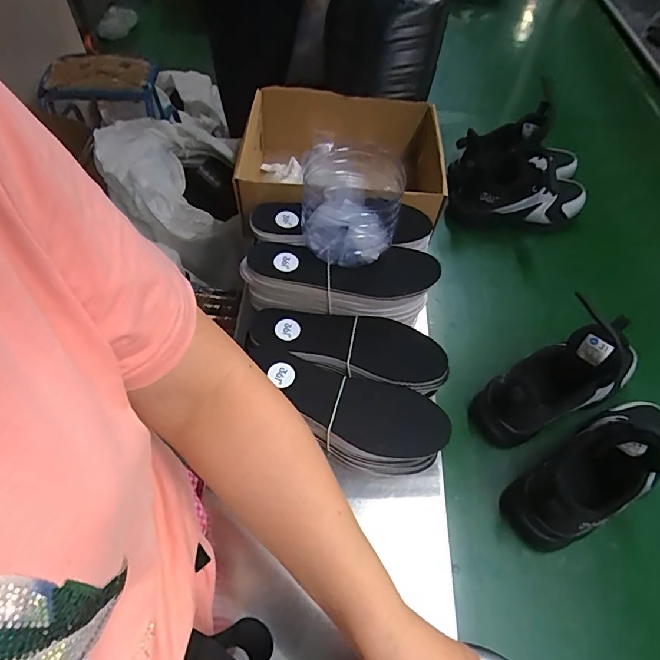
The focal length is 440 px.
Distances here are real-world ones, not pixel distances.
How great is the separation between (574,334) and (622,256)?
0.965 ft

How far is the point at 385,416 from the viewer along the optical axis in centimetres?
42.5

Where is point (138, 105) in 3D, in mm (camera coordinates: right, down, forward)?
(-522, -613, 1204)

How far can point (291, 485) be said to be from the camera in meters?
0.27

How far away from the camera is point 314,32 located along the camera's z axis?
42.28 inches

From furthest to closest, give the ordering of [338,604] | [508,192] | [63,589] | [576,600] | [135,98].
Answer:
[135,98], [508,192], [576,600], [338,604], [63,589]

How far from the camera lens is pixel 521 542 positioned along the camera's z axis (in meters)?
0.44

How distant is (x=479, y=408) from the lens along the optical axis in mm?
503

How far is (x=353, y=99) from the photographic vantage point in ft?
2.10

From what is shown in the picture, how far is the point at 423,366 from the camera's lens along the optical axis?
1.487 ft

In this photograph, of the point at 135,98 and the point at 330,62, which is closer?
the point at 330,62

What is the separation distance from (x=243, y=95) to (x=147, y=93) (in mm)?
381

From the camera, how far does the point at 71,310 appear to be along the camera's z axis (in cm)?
18.4

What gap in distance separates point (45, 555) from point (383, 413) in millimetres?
314

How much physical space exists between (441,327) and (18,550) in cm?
51.3

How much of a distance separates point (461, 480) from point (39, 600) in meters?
0.42

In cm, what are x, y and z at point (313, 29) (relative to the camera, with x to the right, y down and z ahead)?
(-4.1, -73.7, 107.9)

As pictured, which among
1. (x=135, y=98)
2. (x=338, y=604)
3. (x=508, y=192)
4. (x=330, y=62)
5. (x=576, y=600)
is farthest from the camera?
(x=135, y=98)

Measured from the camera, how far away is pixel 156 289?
22.6cm

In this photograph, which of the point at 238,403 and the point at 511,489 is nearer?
the point at 238,403

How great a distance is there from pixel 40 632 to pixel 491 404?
0.44m

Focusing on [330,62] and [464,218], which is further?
[330,62]

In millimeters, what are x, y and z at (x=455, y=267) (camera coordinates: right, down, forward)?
(184, -92, 649)
